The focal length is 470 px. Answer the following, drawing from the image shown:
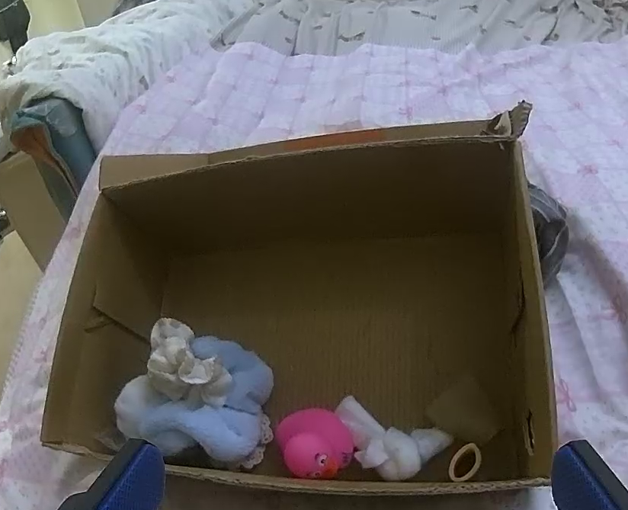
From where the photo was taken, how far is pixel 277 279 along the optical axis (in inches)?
14.19

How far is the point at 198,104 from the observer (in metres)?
0.76

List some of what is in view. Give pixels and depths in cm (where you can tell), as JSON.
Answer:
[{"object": "ring", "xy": [466, 461]}, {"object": "white cloth", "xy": [395, 447], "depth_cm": 24.9}, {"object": "blue cloth", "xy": [220, 402], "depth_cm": 27.9}, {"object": "pink duck", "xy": [315, 443], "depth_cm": 25.1}, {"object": "cream cloth", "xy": [179, 367], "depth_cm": 26.3}]

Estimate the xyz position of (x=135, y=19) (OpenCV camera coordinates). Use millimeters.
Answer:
(-473, -621, 1053)

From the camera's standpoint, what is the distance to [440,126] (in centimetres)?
42.6

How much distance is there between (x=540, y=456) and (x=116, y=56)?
853 mm

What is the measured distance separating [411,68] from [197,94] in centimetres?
38.3

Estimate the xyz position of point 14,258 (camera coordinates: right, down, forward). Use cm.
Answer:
(-140.8, -2.9, 187.6)

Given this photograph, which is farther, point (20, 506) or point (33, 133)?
point (33, 133)

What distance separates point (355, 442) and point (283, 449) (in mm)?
45

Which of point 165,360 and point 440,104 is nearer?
point 165,360

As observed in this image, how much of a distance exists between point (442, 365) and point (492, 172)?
0.13m

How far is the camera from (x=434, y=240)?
336 millimetres

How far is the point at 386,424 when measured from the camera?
0.918 ft

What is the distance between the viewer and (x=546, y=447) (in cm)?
17.5

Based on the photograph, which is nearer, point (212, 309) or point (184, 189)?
point (184, 189)

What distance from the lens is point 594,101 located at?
0.59m

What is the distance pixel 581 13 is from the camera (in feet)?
3.59
